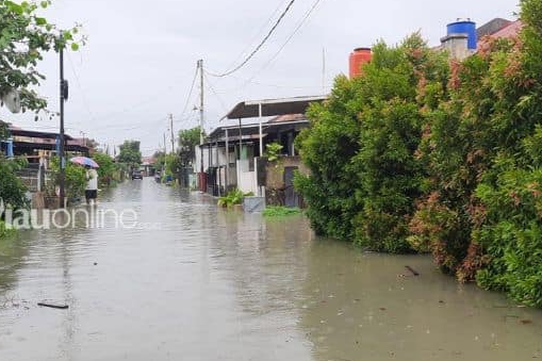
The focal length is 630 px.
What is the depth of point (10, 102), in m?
8.664
